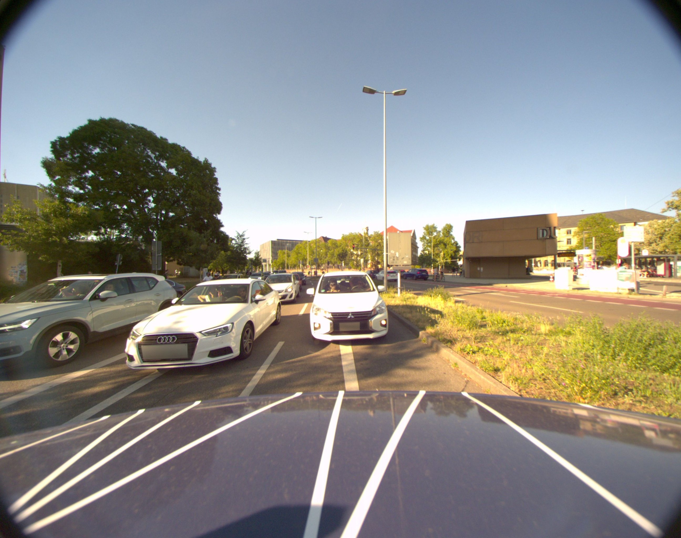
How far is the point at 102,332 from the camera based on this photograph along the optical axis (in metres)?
5.04

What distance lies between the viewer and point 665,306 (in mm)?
9411

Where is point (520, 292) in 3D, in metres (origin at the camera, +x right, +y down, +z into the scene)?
(11.56, 1.32, 15.44)

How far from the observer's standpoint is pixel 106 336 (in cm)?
506

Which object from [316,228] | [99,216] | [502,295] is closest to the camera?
[99,216]

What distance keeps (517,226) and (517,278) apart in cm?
722

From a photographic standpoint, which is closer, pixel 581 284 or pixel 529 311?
pixel 529 311

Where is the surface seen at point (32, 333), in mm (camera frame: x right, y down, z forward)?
(-5022, 1006, 3882)

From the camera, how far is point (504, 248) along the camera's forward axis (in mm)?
28977

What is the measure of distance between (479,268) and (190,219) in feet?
125

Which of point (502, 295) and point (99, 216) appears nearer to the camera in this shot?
point (99, 216)

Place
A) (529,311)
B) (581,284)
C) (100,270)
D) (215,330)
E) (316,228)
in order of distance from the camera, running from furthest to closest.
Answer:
(316,228)
(100,270)
(581,284)
(529,311)
(215,330)

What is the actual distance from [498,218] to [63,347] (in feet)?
117

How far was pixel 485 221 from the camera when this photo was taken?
97.7 feet

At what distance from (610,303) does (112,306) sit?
17.2m

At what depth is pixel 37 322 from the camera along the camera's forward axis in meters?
4.00

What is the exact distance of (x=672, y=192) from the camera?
50.3 m

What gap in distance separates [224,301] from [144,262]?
4271cm

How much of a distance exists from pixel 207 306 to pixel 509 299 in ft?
44.3

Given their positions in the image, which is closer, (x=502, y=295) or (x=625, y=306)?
(x=625, y=306)

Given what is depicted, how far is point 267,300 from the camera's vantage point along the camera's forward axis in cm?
611

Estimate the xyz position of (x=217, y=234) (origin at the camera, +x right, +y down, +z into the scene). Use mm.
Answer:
(-17548, -5222, 33620)

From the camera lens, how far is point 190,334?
363 cm
